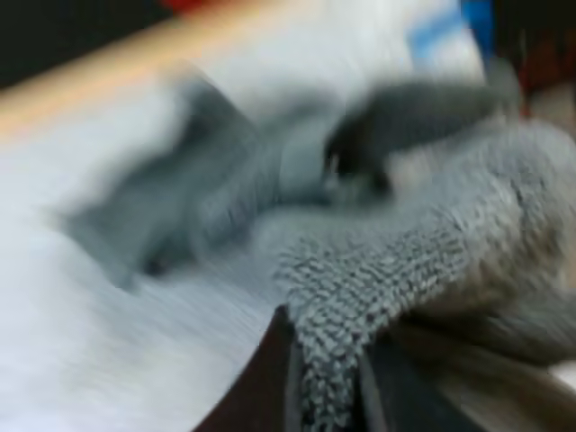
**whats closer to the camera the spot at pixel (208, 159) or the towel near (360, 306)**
The towel near (360, 306), it seems.

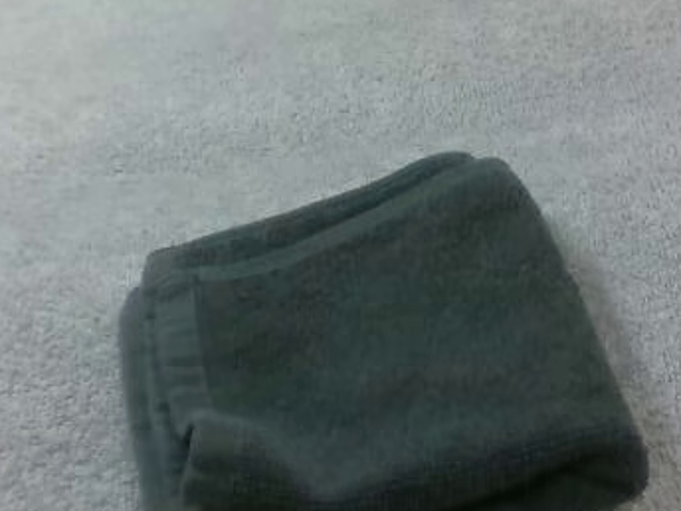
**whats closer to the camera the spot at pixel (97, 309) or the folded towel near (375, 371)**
The folded towel near (375, 371), it seems.

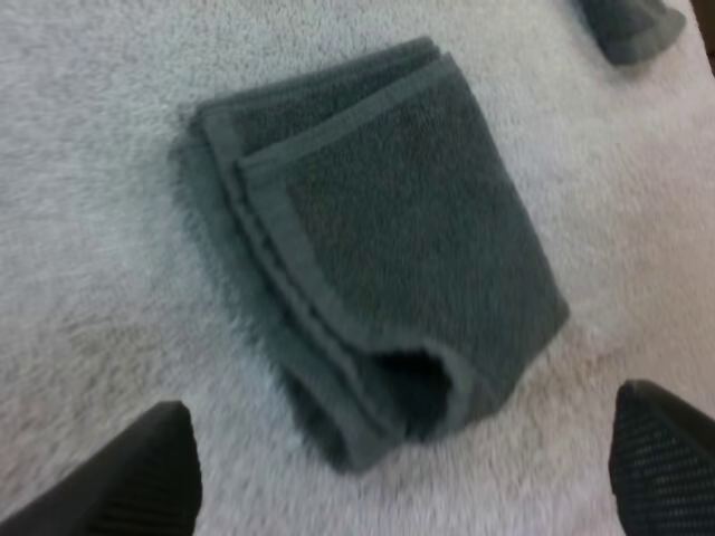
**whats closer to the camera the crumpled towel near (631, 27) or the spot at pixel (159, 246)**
The spot at pixel (159, 246), it seems.

